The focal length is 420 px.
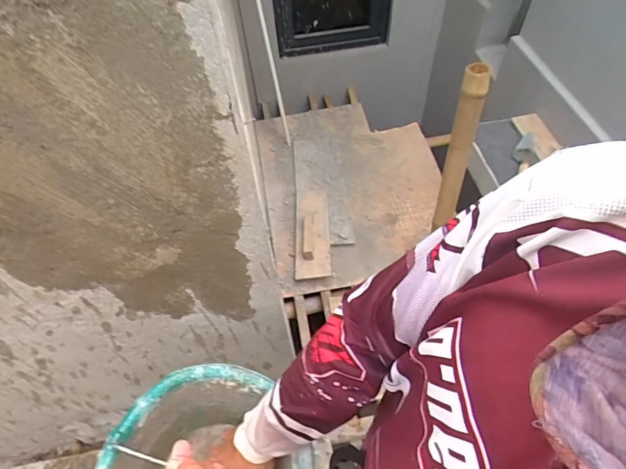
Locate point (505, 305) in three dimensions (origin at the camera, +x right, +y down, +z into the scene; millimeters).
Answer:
(114, 42, 249)

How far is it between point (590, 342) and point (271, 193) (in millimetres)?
1841

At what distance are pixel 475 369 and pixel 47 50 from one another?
0.43 metres

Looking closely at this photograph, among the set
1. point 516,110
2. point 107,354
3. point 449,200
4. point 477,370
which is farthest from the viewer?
point 516,110

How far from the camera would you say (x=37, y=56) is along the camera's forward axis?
37.9cm

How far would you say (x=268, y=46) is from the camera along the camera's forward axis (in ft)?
7.00

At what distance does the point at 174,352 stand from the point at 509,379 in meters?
0.85

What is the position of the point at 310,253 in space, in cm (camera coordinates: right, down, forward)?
(-1.0, 7.7, 173.5)

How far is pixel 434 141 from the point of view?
7.343 feet

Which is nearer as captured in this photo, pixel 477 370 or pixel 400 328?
pixel 477 370

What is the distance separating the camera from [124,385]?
104.2 cm

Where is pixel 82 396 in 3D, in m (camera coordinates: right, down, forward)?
(-0.575, 0.404, 1.048)

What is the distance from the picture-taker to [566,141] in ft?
5.43

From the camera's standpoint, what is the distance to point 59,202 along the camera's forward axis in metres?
0.53

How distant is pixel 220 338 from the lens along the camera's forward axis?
0.94m

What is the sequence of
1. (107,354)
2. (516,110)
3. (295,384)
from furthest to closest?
(516,110)
(107,354)
(295,384)

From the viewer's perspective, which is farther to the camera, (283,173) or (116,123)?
(283,173)

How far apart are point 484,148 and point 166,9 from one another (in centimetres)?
137.7

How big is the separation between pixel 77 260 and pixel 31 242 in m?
0.07

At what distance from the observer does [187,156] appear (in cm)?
50.7

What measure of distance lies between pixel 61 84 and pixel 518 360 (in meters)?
0.45

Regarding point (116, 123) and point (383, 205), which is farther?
point (383, 205)

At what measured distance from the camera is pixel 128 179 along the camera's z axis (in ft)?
1.69
